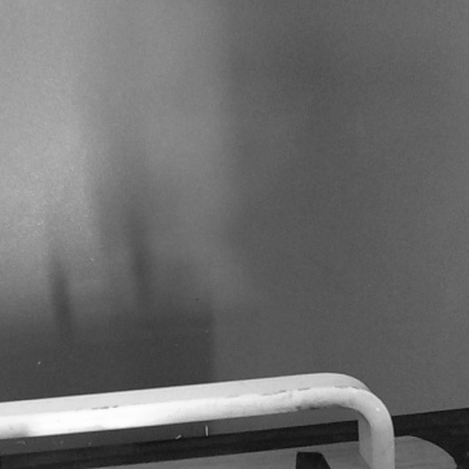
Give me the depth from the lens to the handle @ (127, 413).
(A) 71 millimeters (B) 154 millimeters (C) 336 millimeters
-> B
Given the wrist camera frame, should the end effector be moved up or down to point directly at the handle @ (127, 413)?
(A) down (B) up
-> B
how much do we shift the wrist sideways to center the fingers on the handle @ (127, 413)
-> 6 millimeters left
